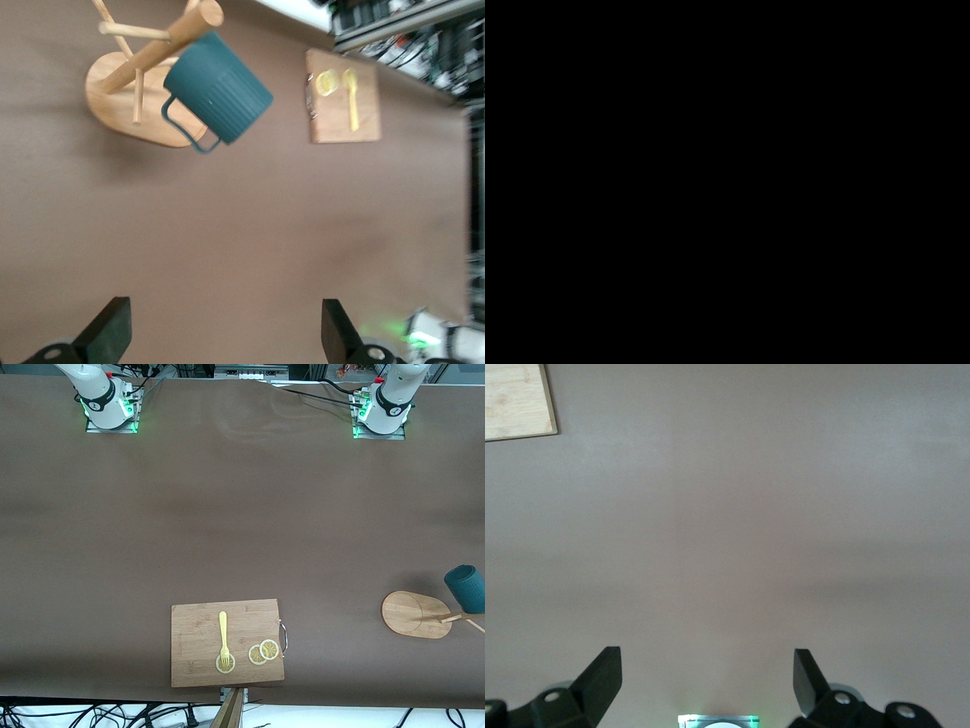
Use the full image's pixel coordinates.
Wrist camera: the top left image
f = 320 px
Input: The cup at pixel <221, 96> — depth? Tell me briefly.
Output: Somewhere near 33.0 centimeters.
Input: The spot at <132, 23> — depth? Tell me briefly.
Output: Somewhere near 53.7 centimeters.
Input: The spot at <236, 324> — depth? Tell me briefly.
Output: Somewhere near 66.6 centimeters.
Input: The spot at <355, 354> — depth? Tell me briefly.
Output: Somewhere near 10.7 centimeters.
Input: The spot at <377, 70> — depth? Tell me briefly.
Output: Somewhere near 105.7 centimeters.
